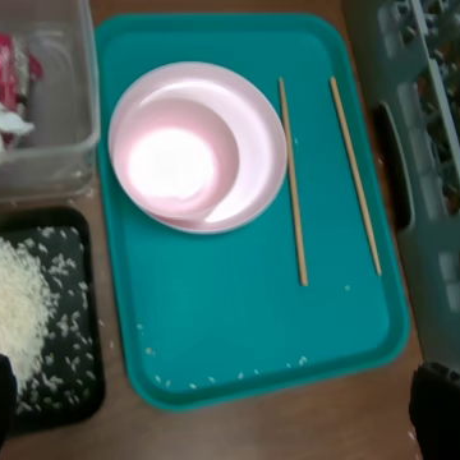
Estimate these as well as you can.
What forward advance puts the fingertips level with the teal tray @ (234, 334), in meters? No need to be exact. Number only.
0.26
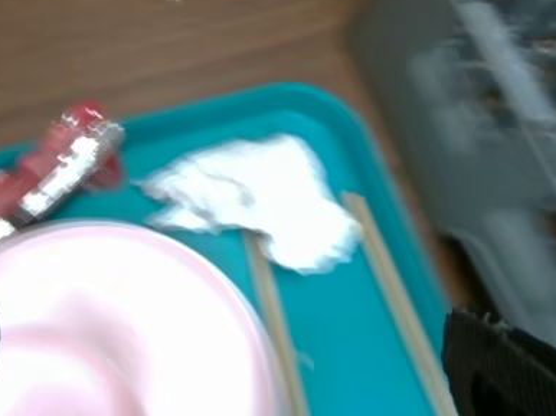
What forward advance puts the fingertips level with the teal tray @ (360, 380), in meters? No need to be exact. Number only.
0.11
